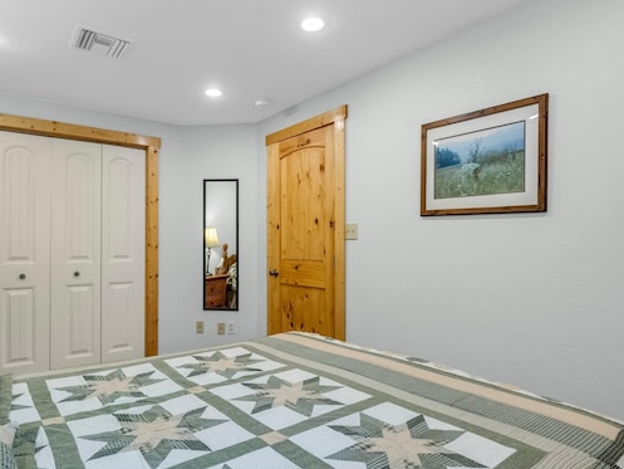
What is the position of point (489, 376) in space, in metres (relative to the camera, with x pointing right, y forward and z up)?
(0.93, 2.25, -0.75)

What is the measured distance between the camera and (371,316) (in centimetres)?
290

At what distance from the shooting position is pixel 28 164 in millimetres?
3257

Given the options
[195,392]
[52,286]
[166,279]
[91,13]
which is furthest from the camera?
[166,279]

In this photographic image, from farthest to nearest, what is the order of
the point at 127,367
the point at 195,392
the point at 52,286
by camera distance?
the point at 52,286 → the point at 127,367 → the point at 195,392

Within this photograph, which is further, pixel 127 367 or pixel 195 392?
pixel 127 367

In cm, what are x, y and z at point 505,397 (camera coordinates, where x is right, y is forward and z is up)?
(59, 132, -51)

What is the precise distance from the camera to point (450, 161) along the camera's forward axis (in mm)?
2450

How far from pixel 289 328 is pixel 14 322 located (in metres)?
2.22

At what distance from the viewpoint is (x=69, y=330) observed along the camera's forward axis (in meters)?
3.45

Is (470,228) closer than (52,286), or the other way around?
(470,228)

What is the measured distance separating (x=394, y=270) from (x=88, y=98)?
2726 millimetres

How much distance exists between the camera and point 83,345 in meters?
3.51

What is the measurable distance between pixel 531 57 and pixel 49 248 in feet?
11.8

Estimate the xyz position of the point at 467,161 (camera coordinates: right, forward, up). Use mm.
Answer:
(851, 2367, 399)

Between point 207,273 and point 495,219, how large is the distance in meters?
2.77

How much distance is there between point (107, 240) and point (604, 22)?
3.69m

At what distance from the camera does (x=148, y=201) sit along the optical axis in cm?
387

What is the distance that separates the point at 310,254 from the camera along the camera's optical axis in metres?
3.45

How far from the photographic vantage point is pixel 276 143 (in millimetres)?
3817

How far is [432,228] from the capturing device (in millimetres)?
2545

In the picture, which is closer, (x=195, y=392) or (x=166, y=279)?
(x=195, y=392)

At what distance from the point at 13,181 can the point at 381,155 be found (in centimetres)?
285
